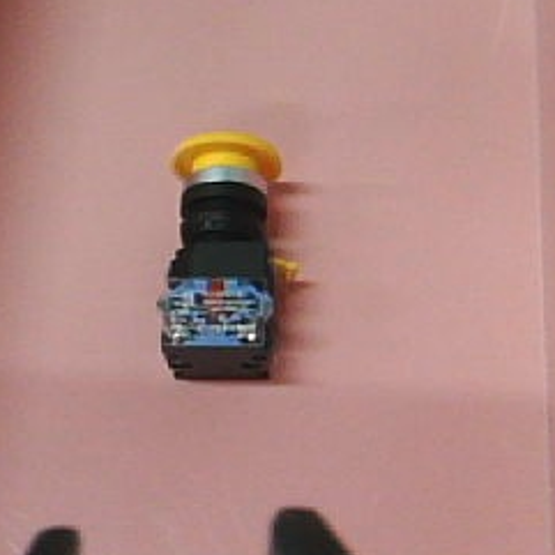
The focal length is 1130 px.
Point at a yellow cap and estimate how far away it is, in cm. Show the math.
Pixel: (217, 148)
Endpoints: (176, 152), (280, 157)
Size in the image = sqrt((280 - 176)**2 + (157 - 152)**2) = 104 px
Actual size ~ 3.5 cm
Depth = focal length * actual size / size in the image = 1130 * 3.5 / 104 = 38.0 cm
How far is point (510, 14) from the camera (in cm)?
42.8
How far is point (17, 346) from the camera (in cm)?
38.9
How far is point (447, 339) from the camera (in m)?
0.370
